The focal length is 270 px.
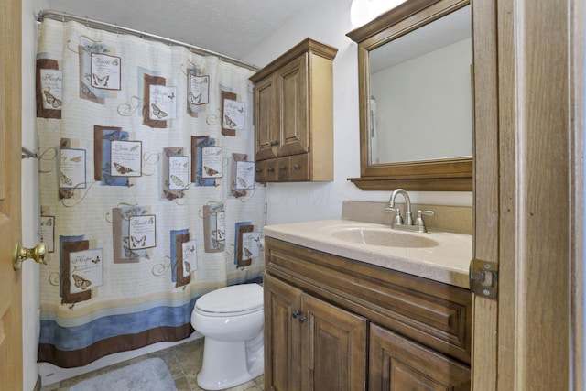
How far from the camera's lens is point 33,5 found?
1431mm

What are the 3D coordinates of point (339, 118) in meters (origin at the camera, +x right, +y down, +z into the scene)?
(0.28, -0.46, 1.66)

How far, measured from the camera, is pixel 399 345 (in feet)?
2.53

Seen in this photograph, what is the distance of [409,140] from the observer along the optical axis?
1331 mm

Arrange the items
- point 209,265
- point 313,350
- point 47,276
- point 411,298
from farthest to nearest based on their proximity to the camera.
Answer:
point 209,265, point 47,276, point 313,350, point 411,298

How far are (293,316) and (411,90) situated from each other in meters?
1.17

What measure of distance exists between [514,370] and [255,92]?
79.9 inches

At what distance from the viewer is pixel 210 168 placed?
1891 millimetres

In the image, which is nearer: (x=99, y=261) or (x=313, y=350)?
(x=313, y=350)

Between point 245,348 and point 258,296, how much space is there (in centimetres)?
32

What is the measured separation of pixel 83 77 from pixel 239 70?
0.96 metres

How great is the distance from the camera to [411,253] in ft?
2.61

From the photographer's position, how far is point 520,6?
1.21ft

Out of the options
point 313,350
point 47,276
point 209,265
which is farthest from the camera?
point 209,265

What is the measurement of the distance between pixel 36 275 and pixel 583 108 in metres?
2.06

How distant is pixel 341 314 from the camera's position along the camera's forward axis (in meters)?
0.93

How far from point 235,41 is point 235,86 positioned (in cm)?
53

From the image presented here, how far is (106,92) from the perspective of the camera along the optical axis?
1566mm

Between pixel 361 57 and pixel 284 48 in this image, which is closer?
pixel 361 57

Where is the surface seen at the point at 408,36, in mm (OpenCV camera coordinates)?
(552, -759, 1310)

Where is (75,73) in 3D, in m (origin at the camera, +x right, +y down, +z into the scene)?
(-1.17, -0.65, 1.48)

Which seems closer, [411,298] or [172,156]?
[411,298]

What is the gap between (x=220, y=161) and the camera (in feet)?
6.32
